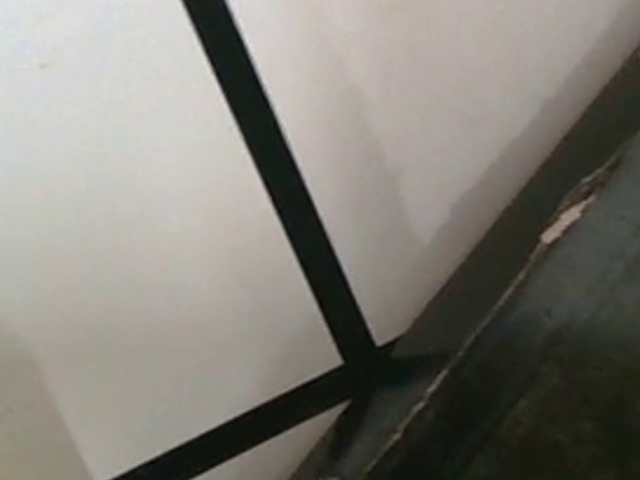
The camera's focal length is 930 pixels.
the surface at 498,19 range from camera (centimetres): 9.6
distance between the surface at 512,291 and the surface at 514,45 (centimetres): 2.8
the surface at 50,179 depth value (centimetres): 9.1
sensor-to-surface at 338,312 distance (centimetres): 9.7
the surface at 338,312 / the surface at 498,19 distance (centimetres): 3.5
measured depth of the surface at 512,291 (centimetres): 8.5
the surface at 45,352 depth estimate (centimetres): 9.3
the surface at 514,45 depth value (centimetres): 9.7
